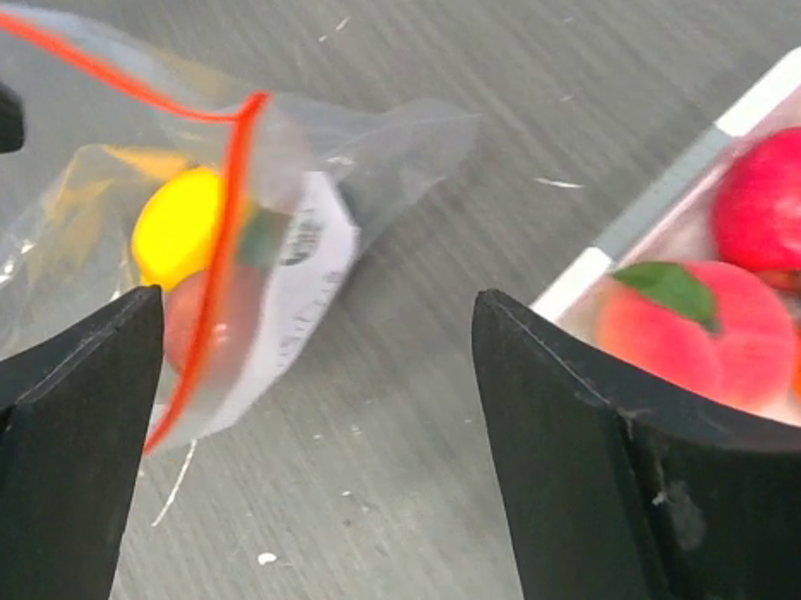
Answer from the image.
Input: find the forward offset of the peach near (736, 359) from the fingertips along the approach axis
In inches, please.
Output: ~2.1 inches
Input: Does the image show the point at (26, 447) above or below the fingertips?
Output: below
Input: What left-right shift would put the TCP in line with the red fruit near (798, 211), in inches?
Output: 8.1 inches to the right
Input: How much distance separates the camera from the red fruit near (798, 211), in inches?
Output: ~11.3 inches
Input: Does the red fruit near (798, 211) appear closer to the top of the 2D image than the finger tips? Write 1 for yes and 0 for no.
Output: 1
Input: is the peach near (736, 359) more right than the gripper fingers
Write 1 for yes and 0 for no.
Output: 1
